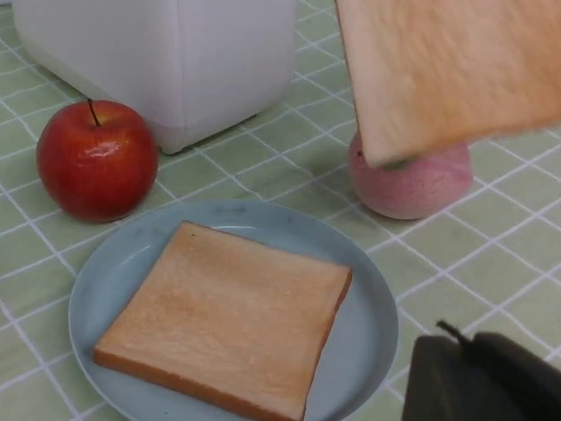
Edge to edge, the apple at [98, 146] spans 79 mm.
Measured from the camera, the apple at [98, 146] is 448 mm away.
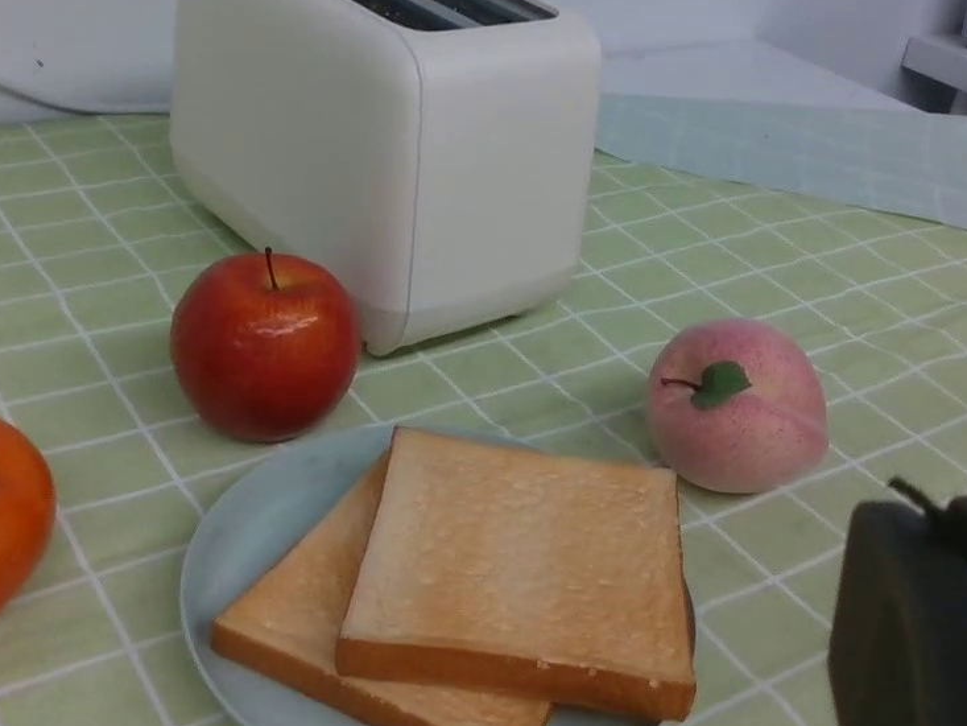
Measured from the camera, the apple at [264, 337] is 473 mm away.
